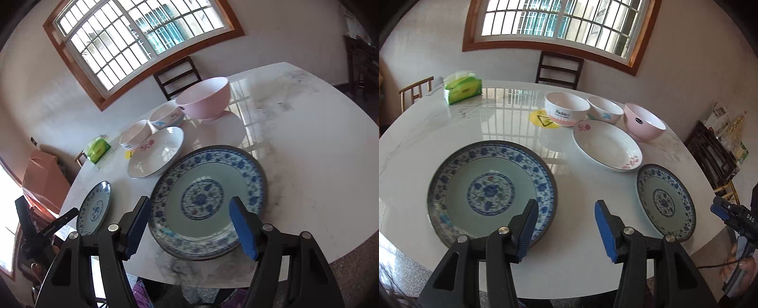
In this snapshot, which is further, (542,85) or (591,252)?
(542,85)

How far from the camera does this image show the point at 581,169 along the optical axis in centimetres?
27.3

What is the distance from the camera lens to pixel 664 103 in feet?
4.18

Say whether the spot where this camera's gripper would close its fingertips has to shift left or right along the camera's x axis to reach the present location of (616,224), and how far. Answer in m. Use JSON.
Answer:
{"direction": "right", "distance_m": 0.033}

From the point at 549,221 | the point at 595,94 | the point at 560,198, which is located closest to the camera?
the point at 549,221

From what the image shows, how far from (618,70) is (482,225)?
1.38 m

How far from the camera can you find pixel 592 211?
0.21 meters

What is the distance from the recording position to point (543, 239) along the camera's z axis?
16.9cm

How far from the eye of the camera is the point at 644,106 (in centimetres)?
130.1

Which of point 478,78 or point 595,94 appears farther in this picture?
point 595,94

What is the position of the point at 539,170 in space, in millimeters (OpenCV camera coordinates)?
(-39, 10, 219)

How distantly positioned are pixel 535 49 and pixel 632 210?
1191mm

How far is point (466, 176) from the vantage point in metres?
0.19

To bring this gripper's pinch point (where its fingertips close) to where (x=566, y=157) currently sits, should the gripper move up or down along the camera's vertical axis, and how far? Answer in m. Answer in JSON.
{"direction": "up", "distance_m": 0.047}

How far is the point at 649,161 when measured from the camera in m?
0.36

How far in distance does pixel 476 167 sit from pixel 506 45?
1.12 m

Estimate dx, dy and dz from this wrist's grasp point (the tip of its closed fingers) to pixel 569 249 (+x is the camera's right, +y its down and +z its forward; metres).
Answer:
(0.005, 0.076, 0.036)

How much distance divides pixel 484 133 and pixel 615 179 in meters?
0.29

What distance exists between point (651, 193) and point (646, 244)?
0.805 ft

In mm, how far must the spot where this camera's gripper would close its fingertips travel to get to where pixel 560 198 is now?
91

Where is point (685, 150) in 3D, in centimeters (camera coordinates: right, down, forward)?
(58.6, -6.5, 53.3)

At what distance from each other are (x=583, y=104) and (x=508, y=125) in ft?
0.67

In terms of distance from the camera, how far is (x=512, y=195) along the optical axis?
0.19 meters

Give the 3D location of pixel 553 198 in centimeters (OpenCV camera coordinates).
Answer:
(-1.5, 4.5, 18.5)

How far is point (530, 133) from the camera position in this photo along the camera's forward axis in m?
0.32

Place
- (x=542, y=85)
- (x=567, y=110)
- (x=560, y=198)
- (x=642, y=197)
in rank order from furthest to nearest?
1. (x=542, y=85)
2. (x=567, y=110)
3. (x=642, y=197)
4. (x=560, y=198)
